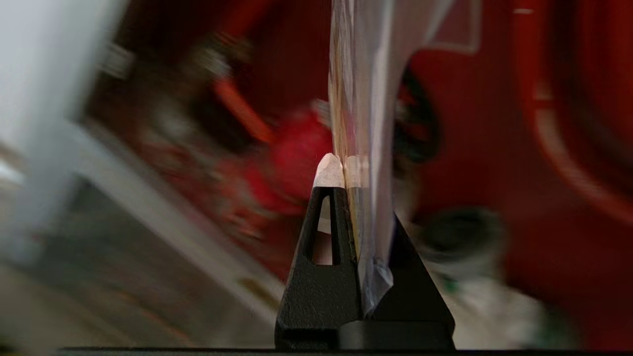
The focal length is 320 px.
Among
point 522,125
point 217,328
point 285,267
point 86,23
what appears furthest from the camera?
point 217,328

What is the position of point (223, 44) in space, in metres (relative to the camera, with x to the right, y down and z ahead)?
(-0.088, -0.125, 0.299)

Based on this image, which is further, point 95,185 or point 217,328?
point 217,328

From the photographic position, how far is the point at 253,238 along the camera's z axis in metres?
0.425

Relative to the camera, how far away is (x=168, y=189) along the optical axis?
1.242 feet

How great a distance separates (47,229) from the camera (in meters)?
0.540

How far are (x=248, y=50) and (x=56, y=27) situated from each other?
15.4cm

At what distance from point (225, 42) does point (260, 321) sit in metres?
0.413

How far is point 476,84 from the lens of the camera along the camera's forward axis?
0.325 m

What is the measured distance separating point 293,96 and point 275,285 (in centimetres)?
24.3

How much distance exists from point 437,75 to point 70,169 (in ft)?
1.405

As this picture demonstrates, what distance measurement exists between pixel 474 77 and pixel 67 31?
35.5 centimetres

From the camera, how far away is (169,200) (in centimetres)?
37.2

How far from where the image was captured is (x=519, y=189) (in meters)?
0.391

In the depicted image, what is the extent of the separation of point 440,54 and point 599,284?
403mm

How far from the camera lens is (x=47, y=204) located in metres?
0.468

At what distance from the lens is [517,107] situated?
1.079 ft

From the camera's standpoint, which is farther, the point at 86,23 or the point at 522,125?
the point at 522,125

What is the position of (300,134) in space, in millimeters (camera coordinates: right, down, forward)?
(-17, -42, 307)

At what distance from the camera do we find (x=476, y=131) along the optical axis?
0.358m

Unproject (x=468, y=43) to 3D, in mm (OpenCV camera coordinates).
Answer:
(139, -126, 300)

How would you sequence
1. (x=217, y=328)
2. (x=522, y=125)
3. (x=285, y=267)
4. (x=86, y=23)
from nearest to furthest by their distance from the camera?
1. (x=86, y=23)
2. (x=522, y=125)
3. (x=285, y=267)
4. (x=217, y=328)
